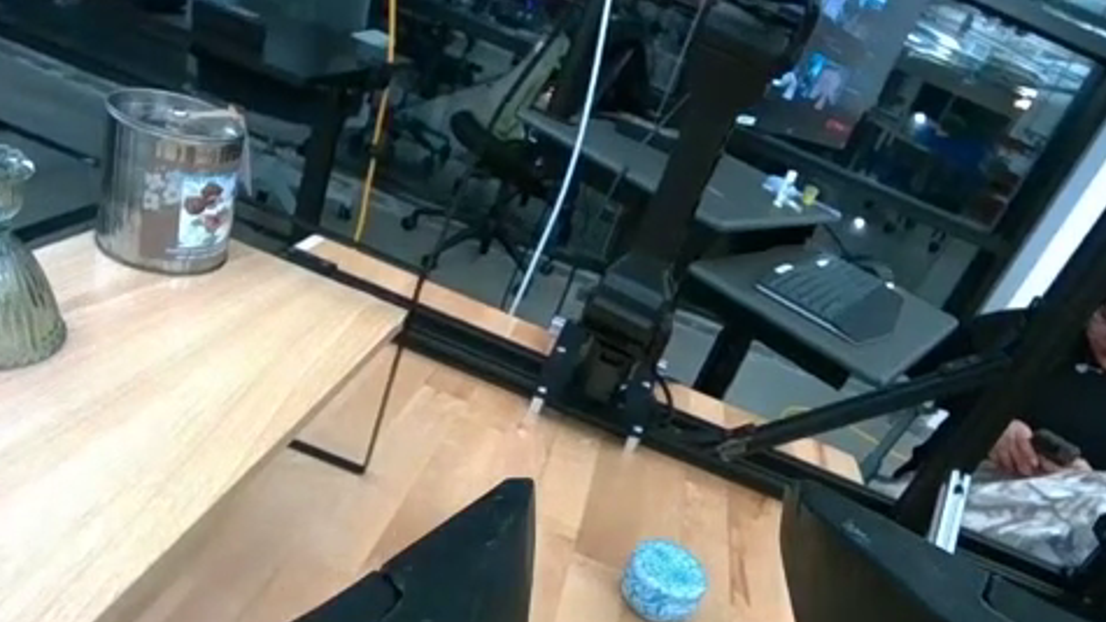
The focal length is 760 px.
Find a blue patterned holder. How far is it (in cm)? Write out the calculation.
Location: (664, 583)
Opposite edges: (645, 619), (682, 546)
Apparent size = √((682 − 645)² + (619 − 546)²) = 82 px
Actual size ≈ 6.4 cm
Depth = focal length × actual size ÷ apparent size = 760 × 6.4 ÷ 82 = 59.3 cm
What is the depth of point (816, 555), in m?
0.092
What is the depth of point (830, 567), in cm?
8.8
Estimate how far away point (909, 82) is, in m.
3.473
